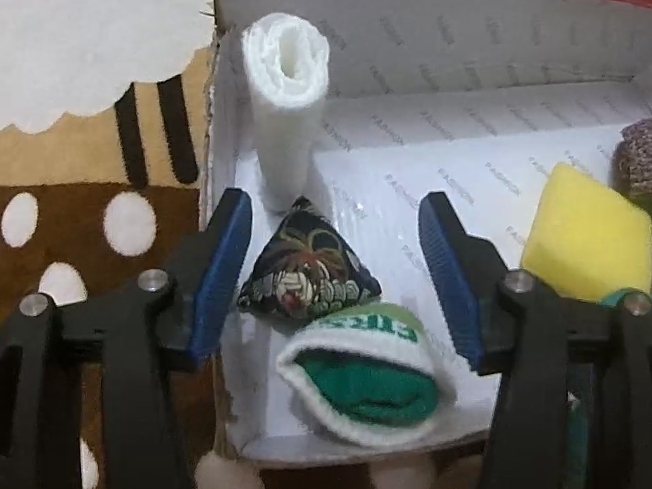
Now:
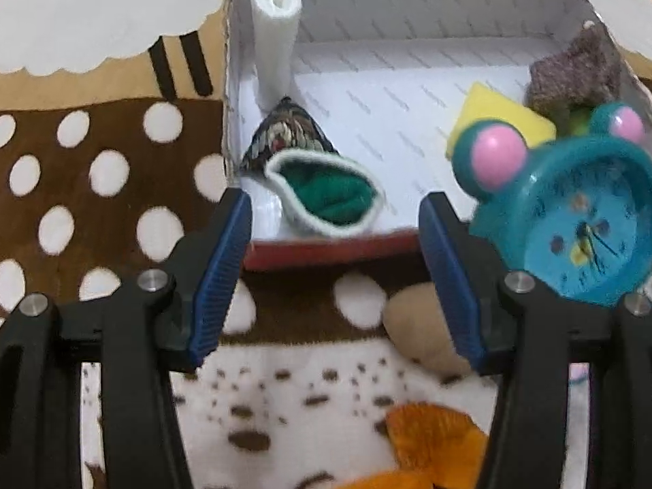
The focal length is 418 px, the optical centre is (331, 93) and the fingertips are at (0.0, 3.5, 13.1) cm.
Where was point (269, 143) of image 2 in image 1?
[278, 294]
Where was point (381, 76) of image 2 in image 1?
[435, 151]
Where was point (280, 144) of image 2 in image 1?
[295, 304]
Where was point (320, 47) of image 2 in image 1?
[349, 105]
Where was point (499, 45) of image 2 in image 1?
[578, 96]
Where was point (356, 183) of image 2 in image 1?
[416, 382]
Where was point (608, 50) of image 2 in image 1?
out of view
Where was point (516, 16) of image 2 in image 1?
[599, 58]
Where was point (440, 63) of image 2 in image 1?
[510, 127]
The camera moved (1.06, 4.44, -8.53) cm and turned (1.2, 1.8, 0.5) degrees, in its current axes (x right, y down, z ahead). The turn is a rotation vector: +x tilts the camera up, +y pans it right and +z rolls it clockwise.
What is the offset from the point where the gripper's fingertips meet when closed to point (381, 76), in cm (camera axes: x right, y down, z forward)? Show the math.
In image 1: (435, 151)
Lens distortion: small
Without the rotation = (435, 151) rotated by (-1.2, -1.8, -0.5) degrees = (422, 159)
Shift in y = 159 - 76 = 83 px
Pixels from centre = 159 - 93 = 66 px
Depth = (focal length * move down - pixels from centre * move ahead) / shift = (418 * 4.44 - 66 * (-8.53)) / 83 = (1855.92 - (-562.98)) / 83 = 2418.9 / 83 = 29.1 cm
Right of the camera = (x - centre x) * depth / focal length = (381 - 331) * 29.1 / 418 = 3.5 cm
Down from the camera = (y - centre y) * depth / focal length = (76 - 93) * 29.1 / 418 = -1.2 cm
From the fingertips = (right, down, depth) - fingertips = (3.5, -1.2, 29.1) - (0.0, 3.5, 13.1) = (3.5, -4.7, 16.0) cm
Would the fingertips close on that exact spot? no
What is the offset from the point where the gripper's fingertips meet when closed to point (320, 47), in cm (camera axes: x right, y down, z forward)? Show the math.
In image 1: (349, 105)
Lens distortion: small
Without the rotation = (349, 105) rotated by (-1.2, -1.8, -0.5) degrees = (336, 114)
Shift in y = 114 - 47 = 67 px
Pixels from centre = 114 - 93 = 21 px
Depth = (focal length * move down - pixels from centre * move ahead) / shift = (418 * 4.44 - 21 * (-8.53)) / 67 = (1855.92 - (-179.13)) / 67 = 2035.05 / 67 = 30.4 cm
Right of the camera = (x - centre x) * depth / focal length = (320 - 331) * 30.4 / 418 = -0.8 cm
Down from the camera = (y - centre y) * depth / focal length = (47 - 93) * 30.4 / 418 = -3.3 cm
From the fingertips = (right, down, depth) - fingertips = (-0.8, -3.3, 30.4) - (0.0, 3.5, 13.1) = (-0.8, -6.8, 17.3) cm
Would the fingertips close on that exact spot? no
